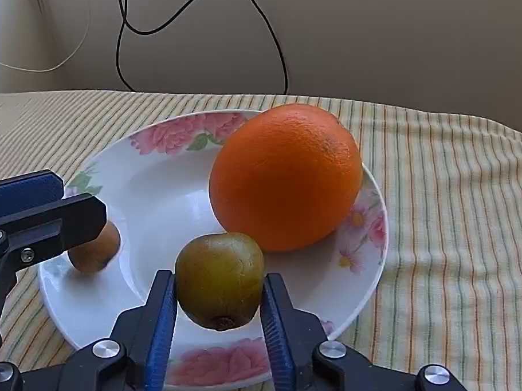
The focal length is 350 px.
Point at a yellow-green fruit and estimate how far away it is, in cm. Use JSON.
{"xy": [217, 269], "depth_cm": 9.9}
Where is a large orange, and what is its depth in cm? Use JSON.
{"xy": [287, 176], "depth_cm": 13.5}
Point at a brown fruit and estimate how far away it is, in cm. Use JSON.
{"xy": [90, 256], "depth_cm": 15.6}
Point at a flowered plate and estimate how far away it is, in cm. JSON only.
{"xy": [150, 179], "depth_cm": 21.7}
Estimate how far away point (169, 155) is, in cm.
22.4
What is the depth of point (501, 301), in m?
0.131
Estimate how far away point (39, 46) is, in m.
0.539
